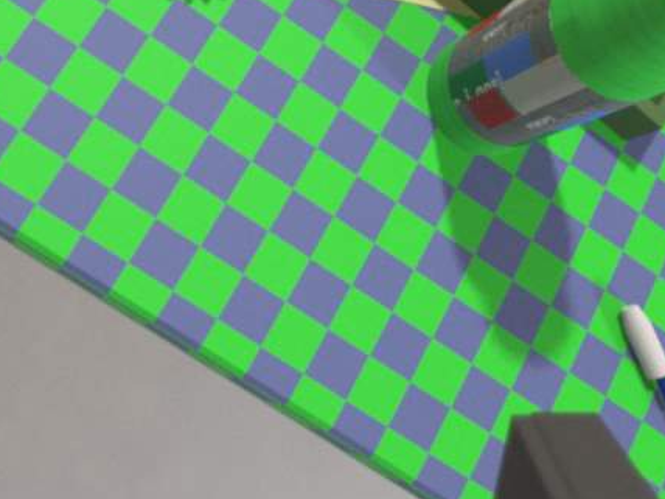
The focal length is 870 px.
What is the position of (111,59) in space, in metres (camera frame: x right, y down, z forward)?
(-0.069, -0.059, 0.264)

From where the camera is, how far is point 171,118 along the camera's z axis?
0.269 metres

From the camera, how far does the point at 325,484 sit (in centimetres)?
95.0

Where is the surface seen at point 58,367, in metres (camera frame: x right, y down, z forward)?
(-0.277, 0.120, 0.859)

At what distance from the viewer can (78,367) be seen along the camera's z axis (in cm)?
86.6

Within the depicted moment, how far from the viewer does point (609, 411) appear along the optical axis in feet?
1.034

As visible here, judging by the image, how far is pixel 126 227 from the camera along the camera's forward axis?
260mm

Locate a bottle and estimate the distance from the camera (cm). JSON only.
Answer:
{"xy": [623, 22], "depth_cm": 22.1}

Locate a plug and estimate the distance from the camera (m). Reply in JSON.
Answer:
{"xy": [651, 356], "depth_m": 0.315}

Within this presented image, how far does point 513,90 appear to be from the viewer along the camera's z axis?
26.1cm

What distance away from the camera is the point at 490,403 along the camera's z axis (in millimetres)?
299

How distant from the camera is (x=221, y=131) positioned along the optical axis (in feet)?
0.901
